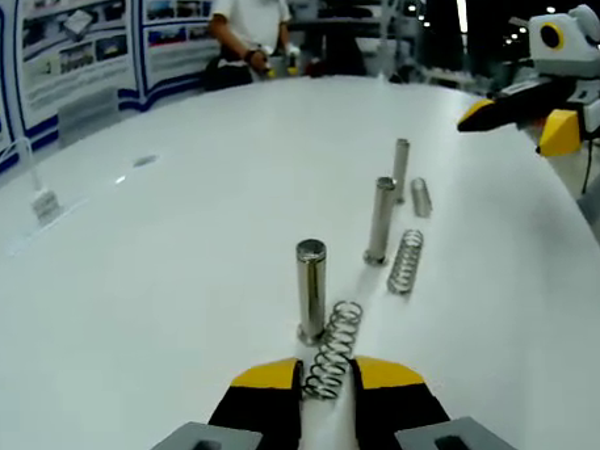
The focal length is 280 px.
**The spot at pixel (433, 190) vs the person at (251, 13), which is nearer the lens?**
The spot at pixel (433, 190)

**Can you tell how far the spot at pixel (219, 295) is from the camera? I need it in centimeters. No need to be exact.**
16 centimeters

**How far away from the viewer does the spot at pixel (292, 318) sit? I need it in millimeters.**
146 millimeters

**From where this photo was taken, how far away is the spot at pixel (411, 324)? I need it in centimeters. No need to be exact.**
14 centimeters

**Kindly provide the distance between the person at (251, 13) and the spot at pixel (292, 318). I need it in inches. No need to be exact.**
63 inches

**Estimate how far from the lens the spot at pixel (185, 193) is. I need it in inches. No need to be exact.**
11 inches

